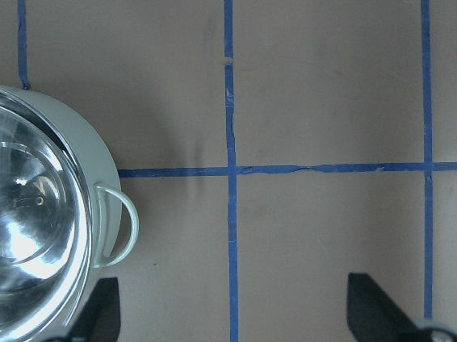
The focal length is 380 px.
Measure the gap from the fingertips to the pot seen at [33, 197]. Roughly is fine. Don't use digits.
thirty-two centimetres
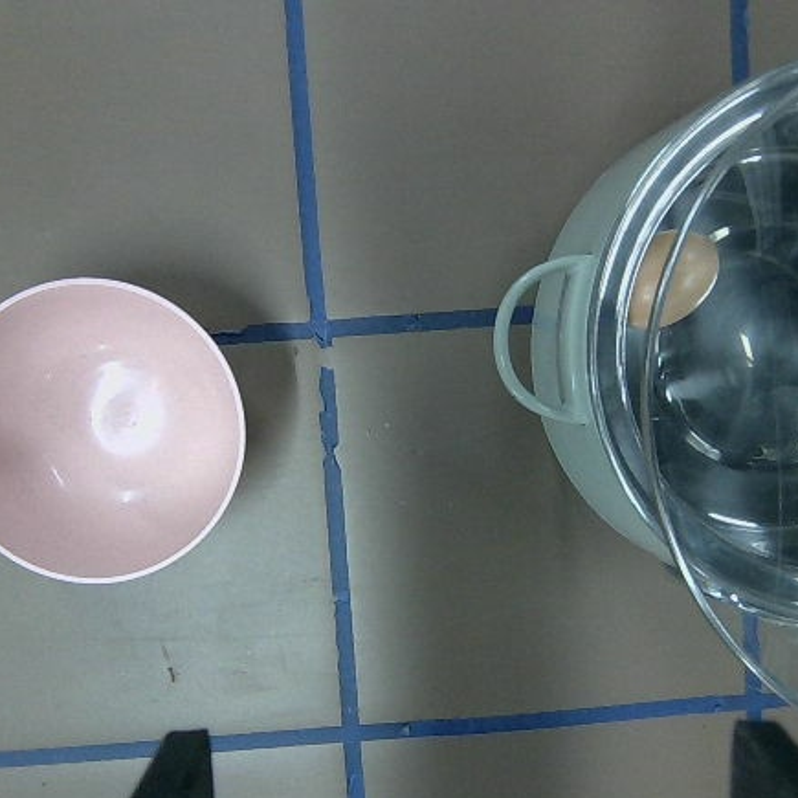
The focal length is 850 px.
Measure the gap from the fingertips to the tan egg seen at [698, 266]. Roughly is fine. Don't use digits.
thirty-one centimetres
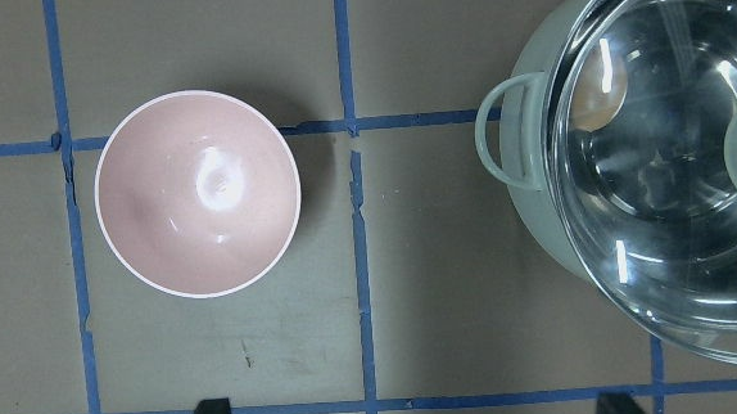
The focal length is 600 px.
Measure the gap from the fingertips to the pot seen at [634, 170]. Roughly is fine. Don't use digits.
thirty-five centimetres
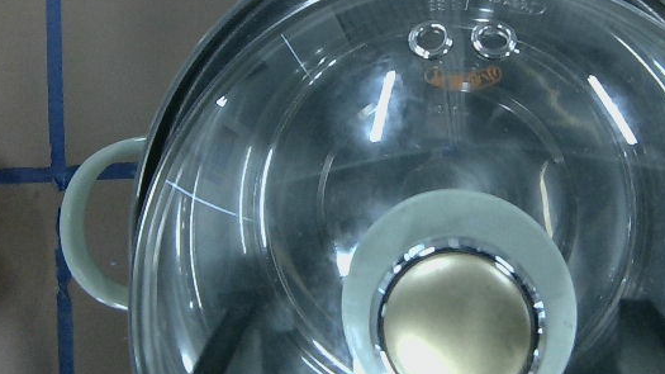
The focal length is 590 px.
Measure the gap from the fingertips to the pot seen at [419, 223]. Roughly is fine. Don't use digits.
three centimetres
